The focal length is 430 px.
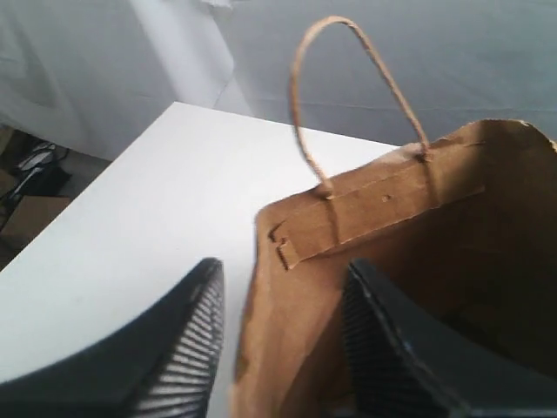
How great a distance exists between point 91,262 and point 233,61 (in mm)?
600

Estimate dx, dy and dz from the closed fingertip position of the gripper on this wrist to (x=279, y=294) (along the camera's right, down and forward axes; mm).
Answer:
(0, 38, 175)

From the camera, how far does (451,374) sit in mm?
62

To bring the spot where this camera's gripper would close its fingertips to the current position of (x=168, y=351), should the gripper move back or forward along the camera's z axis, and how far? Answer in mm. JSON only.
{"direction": "back", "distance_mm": 51}

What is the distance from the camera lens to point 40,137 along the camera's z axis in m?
2.202

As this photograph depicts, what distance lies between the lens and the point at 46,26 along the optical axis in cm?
128.3

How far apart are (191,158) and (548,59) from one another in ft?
1.941

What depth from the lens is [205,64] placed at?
1.004m

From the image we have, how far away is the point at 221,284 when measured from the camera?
11.5 cm

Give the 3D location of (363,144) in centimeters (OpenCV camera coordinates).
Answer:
(12.9, -7.1, 64.7)

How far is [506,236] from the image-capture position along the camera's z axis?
32.5cm

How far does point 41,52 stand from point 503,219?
61.04 inches

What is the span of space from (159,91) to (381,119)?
60.5 cm

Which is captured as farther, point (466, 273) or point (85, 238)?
point (85, 238)

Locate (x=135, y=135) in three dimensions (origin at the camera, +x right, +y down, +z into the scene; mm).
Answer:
(-501, -195, 1517)

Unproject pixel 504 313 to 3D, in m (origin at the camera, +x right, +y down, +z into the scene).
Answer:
(0.199, 0.107, 0.380)

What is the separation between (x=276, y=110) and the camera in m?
1.090

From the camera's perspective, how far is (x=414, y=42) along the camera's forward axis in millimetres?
748

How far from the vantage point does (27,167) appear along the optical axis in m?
2.289

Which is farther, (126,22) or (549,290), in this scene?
(126,22)

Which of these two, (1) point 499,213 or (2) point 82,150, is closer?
(1) point 499,213

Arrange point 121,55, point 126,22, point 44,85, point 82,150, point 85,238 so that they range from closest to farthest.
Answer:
1. point 85,238
2. point 126,22
3. point 121,55
4. point 44,85
5. point 82,150

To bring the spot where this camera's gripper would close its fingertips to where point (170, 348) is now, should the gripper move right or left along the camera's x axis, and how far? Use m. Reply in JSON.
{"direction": "left", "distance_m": 0.019}

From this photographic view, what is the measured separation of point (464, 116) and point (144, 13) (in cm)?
66.4

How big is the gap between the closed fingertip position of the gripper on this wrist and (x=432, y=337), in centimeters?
5.1

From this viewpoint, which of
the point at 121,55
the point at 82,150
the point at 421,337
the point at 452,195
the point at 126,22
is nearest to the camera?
the point at 421,337

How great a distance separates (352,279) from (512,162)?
22.0 centimetres
